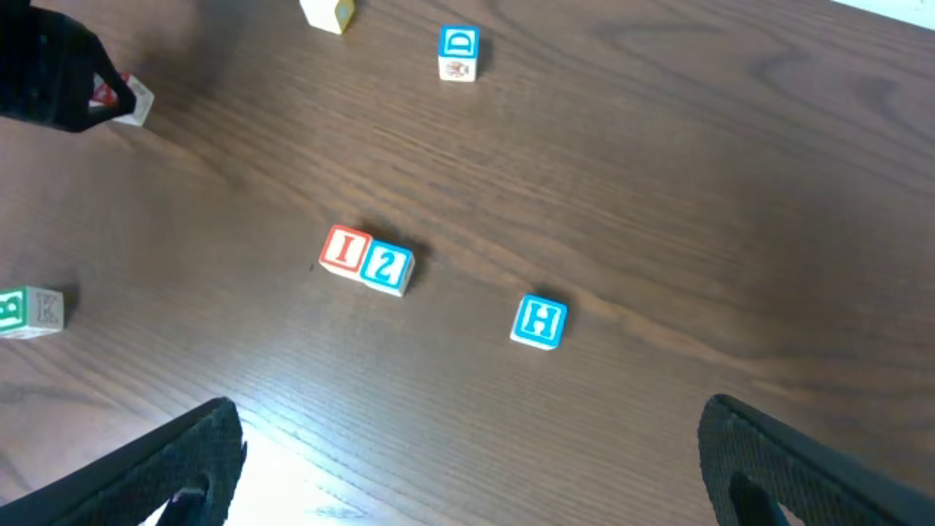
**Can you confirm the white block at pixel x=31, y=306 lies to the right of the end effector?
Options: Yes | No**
No

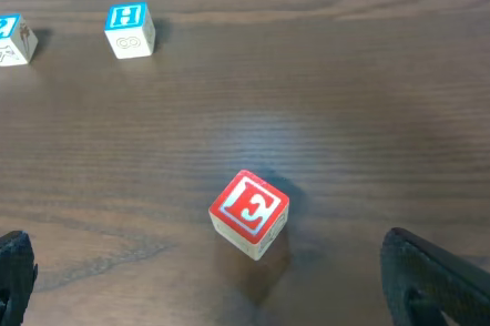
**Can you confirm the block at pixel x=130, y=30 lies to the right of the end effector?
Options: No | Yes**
No

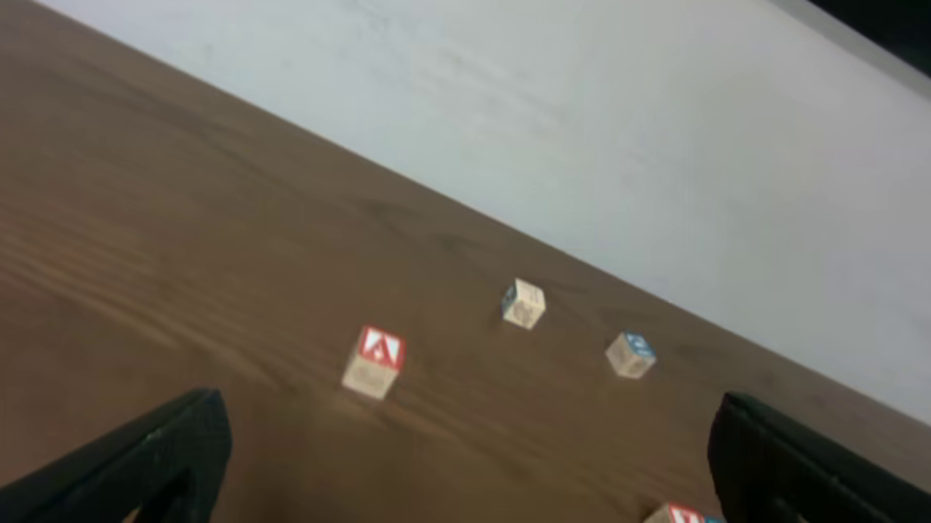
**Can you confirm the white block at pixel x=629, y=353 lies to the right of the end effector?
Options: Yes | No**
Yes

